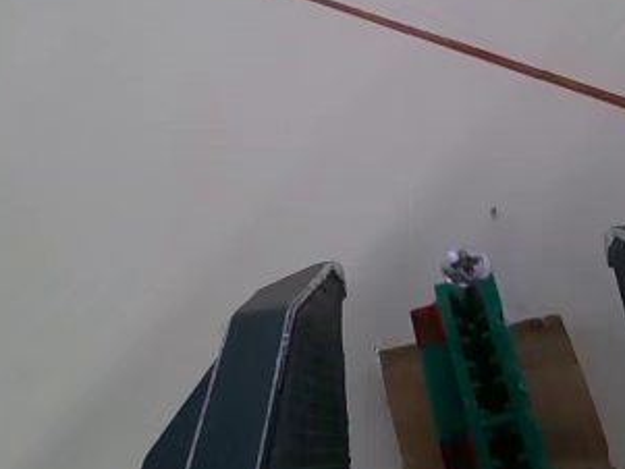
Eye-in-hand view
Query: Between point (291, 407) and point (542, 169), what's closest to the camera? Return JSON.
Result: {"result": "point (291, 407)"}
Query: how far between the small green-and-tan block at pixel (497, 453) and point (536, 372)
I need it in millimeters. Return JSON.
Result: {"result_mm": 18}
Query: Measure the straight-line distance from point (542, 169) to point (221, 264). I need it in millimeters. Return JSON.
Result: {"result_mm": 55}
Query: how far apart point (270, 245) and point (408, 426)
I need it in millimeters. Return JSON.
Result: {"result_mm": 41}
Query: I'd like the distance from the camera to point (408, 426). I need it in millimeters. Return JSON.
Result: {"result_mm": 107}
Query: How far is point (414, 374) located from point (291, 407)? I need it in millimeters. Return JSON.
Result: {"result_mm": 38}
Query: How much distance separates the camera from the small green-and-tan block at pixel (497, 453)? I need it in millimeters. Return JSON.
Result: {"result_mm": 93}
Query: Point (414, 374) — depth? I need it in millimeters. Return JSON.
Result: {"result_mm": 110}
